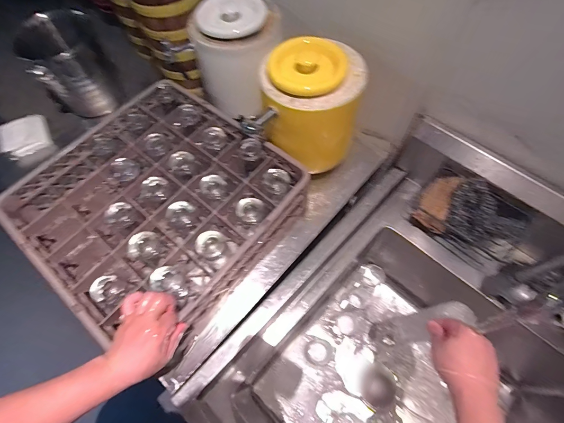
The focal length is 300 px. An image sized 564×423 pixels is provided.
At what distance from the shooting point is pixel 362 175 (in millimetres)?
795

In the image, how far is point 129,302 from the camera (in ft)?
1.53

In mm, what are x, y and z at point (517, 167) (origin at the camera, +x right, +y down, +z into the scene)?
(503, -94, 645)

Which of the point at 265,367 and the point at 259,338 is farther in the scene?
the point at 265,367

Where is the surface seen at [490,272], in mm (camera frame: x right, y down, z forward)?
(451, 131, 653)

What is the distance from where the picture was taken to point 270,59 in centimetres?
58.4

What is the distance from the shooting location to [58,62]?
76.0cm

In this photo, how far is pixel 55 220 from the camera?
25.50 inches

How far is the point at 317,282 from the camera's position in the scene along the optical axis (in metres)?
0.65

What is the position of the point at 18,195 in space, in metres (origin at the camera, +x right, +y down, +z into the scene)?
(-0.588, -0.036, 0.649)

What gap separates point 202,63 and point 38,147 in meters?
0.58

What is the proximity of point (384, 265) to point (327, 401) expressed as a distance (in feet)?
1.34

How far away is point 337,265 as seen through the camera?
26.37 inches

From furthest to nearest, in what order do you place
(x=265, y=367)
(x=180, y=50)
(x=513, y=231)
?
(x=265, y=367) > (x=180, y=50) > (x=513, y=231)

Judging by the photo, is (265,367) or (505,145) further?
(265,367)

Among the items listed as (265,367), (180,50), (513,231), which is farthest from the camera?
(265,367)

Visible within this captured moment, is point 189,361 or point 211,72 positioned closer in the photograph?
point 189,361

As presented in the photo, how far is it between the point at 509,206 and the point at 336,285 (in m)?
0.49

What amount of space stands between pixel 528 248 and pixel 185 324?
69.4 cm

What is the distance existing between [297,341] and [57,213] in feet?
2.25

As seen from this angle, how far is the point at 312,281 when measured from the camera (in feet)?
2.14

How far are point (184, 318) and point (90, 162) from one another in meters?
0.49

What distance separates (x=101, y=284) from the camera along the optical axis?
52.8cm
